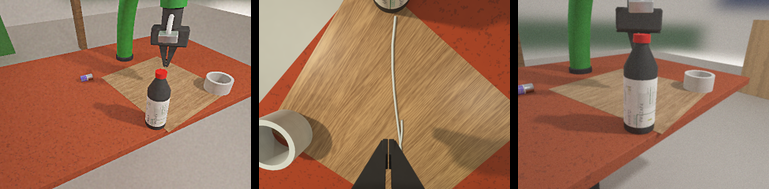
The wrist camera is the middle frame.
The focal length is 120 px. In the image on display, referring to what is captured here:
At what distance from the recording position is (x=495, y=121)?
0.753ft

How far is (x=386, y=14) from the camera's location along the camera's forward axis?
19.6cm

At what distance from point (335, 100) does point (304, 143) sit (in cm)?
9.8

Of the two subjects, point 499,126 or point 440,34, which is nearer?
point 440,34

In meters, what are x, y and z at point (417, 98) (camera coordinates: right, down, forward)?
(0.060, 0.008, 0.226)

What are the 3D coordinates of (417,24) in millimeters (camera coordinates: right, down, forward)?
(53, -113, 198)

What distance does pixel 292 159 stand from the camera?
0.21 meters

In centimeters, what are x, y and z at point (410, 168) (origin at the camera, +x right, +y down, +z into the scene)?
(2.2, 6.0, 10.0)

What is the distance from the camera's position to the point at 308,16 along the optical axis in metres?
0.90

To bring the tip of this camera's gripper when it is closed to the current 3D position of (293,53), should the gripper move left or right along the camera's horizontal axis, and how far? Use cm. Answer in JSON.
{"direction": "left", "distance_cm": 72.2}

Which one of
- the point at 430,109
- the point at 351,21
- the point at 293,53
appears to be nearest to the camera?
the point at 351,21

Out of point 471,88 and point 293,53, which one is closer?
point 471,88

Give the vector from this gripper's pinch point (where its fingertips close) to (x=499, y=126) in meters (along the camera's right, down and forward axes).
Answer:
(0.213, 0.001, 0.087)

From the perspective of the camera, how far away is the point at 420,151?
250mm

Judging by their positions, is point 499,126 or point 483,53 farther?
point 499,126

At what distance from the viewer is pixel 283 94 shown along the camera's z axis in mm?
235

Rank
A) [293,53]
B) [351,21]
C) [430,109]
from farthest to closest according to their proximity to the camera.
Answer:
[293,53] > [430,109] > [351,21]

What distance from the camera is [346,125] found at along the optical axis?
24.4cm

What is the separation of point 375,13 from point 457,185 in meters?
0.38

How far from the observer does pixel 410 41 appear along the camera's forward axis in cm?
20.4

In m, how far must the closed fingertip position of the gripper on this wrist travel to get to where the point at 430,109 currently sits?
0.12

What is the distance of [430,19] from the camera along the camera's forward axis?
19.6cm

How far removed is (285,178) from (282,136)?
109mm

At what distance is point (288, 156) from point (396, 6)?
0.967 feet

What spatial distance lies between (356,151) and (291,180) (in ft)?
0.58

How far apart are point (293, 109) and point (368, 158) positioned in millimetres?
180
